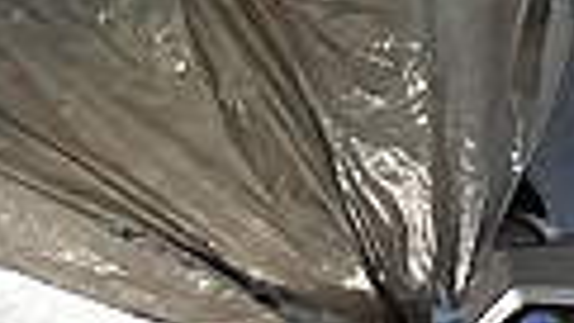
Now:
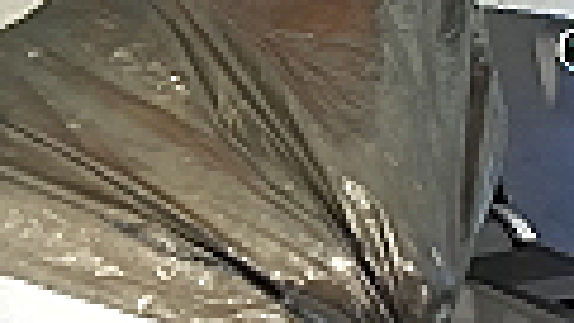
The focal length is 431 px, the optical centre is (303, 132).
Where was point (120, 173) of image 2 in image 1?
moved
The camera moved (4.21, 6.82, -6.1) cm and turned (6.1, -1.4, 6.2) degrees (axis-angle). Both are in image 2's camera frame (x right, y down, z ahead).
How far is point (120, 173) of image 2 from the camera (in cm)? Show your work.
Match in image 1: it moved, so can't triangulate
Depth by eye ≈ 14.8 cm
